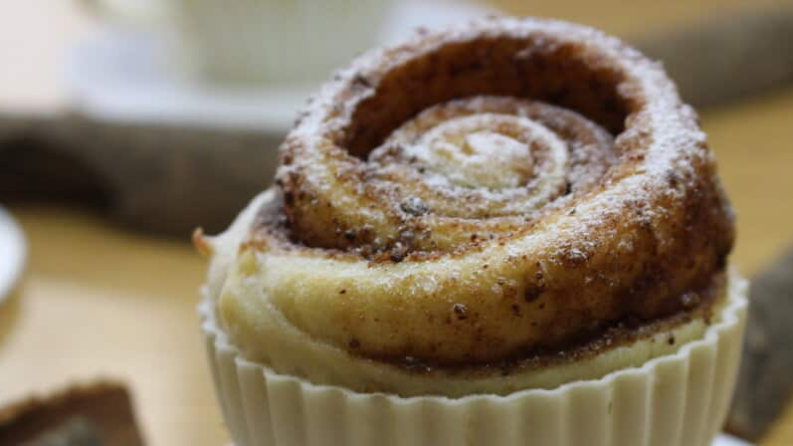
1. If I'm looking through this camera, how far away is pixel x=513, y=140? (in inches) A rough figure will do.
11 inches from the camera.
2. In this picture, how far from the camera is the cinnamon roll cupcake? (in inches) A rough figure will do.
Maybe 10 inches.
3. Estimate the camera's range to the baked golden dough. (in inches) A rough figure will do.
Looks like 10 inches.
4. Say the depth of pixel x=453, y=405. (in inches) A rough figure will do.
About 10 inches from the camera.
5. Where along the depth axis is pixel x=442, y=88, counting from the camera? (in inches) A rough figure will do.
Pixel x=442, y=88 sits about 11 inches away.
